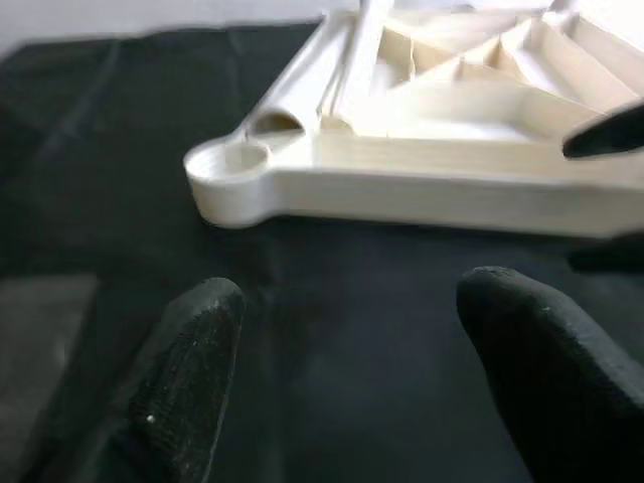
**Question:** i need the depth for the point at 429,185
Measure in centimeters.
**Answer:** 23 centimeters

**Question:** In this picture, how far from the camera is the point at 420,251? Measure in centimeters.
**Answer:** 24 centimeters

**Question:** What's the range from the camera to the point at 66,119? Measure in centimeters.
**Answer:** 41 centimeters

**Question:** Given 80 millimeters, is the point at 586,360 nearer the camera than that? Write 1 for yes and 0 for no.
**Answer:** 1

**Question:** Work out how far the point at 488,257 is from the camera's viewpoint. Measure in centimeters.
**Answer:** 23 centimeters

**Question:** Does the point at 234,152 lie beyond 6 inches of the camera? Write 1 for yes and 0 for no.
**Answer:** 1

